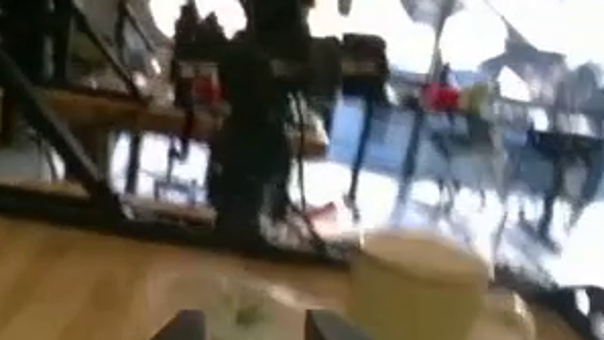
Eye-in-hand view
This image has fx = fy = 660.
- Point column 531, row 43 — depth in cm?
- The distance between the lens and point column 531, row 43 is 440.0 cm.
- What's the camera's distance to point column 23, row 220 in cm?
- Looking through the camera, point column 23, row 220 is about 73.4 cm away.
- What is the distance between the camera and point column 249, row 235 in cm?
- Point column 249, row 235 lies at roughly 75.6 cm from the camera.
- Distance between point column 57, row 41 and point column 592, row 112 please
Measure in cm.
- The straight-line distance between point column 57, row 41 and point column 592, row 112 is 350.2 cm.
